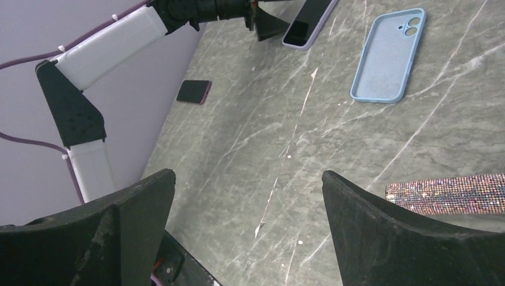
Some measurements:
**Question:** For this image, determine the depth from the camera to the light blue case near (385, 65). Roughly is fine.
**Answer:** About 39 centimeters.

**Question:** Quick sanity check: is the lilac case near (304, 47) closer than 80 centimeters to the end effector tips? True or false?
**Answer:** True.

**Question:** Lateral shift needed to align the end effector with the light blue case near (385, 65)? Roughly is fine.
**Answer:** Right: 20 centimeters.

